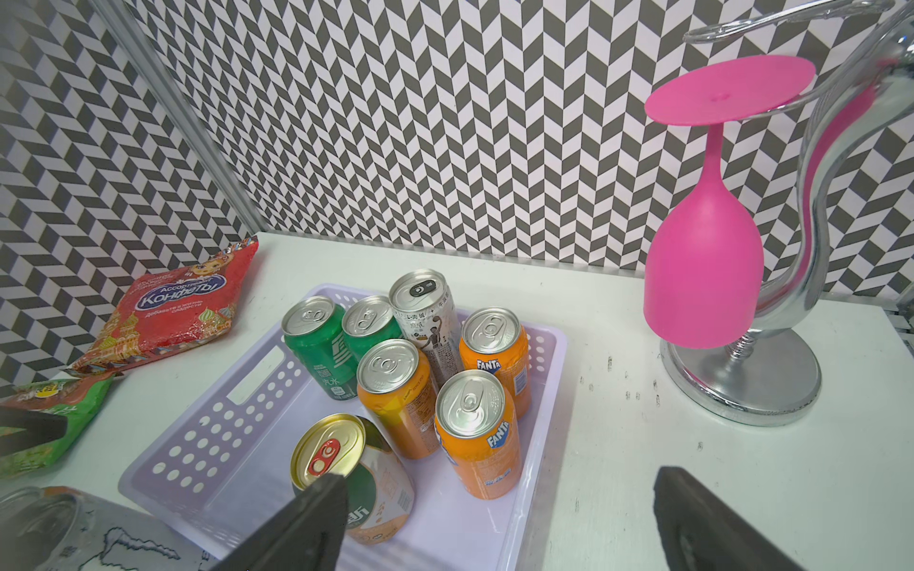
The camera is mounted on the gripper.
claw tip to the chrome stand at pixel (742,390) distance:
35 centimeters
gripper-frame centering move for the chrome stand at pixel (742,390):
right 26 centimeters, then down 13 centimeters
